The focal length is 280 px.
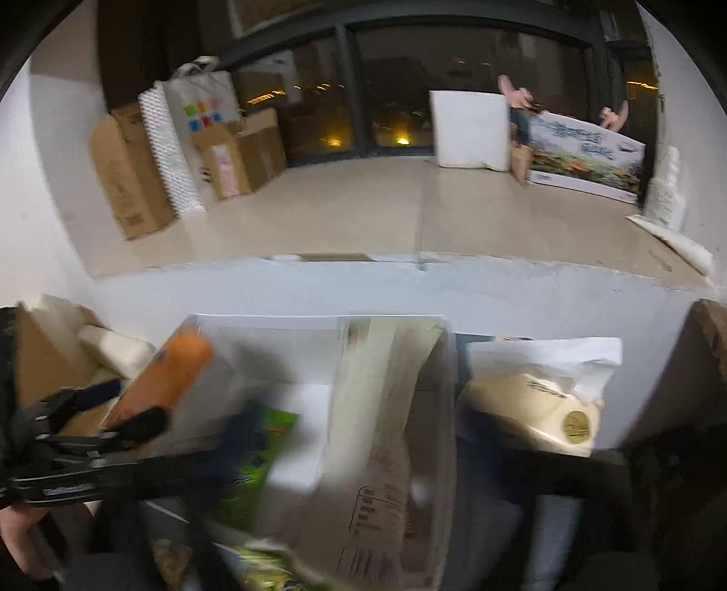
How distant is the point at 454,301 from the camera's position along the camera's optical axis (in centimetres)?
31.2

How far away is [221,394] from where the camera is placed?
32.8 cm

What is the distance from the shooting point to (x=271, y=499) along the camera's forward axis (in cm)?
22.7

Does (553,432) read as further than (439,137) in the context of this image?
No

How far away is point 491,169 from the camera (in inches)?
19.63

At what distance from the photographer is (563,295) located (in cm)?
26.3

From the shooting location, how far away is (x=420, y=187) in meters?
0.446

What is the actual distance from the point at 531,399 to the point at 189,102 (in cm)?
89.8

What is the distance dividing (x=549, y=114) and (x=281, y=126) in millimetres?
731

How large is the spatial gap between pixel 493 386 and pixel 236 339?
0.884 feet

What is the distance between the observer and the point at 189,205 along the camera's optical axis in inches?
23.88

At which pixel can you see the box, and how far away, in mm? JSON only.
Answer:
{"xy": [272, 320], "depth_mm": 264}

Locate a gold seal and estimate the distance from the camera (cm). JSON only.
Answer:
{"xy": [577, 427], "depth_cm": 16.1}

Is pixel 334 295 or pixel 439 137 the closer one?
pixel 334 295

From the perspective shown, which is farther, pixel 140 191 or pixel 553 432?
pixel 140 191

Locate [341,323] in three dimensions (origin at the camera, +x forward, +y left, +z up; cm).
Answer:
(24.9, 1.5, -0.8)

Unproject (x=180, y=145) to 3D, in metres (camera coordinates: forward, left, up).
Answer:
(0.489, 0.437, 0.414)

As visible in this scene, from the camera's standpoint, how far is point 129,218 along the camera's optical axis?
1.906 ft

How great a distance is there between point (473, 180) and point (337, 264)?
342 millimetres
